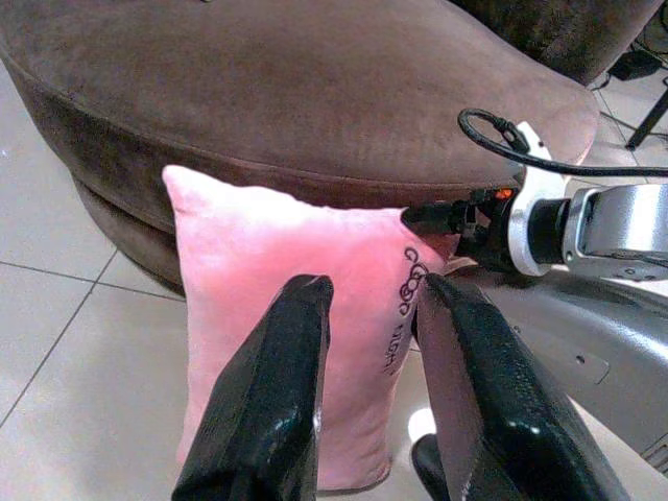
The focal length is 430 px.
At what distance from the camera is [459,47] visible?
1.679 feet

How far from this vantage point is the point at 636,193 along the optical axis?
243mm

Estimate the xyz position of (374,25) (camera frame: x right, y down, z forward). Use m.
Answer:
(0.038, -0.252, 0.477)

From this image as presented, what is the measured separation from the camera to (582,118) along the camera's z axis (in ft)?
1.669

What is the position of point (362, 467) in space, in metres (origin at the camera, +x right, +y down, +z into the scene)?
(0.026, 0.255, 0.499)

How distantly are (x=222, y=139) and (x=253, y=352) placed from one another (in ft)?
1.159

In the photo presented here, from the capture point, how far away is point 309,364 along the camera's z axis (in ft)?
0.215

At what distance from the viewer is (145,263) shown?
690 millimetres

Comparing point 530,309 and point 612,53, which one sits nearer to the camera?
point 530,309

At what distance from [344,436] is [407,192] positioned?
0.262 metres

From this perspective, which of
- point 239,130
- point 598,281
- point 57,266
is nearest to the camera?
point 598,281

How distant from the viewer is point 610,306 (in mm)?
281

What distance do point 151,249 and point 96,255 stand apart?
6.15 inches

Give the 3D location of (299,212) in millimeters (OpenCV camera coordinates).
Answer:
(-34, -31, 353)

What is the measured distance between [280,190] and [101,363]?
411mm

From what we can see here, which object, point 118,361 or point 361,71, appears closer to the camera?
point 361,71

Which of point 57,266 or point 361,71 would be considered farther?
point 57,266

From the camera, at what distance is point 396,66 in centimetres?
43.8

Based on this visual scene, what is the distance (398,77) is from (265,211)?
20.1cm

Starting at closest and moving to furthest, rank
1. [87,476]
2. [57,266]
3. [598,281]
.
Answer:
[598,281] → [87,476] → [57,266]

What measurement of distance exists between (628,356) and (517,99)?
1.042 ft

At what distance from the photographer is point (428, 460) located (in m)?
0.576

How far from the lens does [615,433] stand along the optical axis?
0.907 ft
